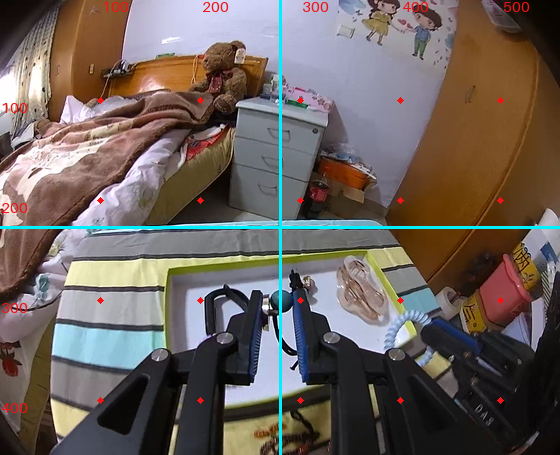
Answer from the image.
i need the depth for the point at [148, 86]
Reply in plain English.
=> Somewhere near 111.7 cm.
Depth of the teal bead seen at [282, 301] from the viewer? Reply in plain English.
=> The depth is 11.7 cm.
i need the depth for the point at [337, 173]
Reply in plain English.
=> 114.1 cm.
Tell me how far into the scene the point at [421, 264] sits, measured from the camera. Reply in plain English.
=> The depth is 82.0 cm.
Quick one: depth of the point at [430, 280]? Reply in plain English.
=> 72.3 cm from the camera.
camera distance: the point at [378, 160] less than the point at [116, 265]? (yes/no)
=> no
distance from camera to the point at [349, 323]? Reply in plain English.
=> It's about 24.8 cm away.
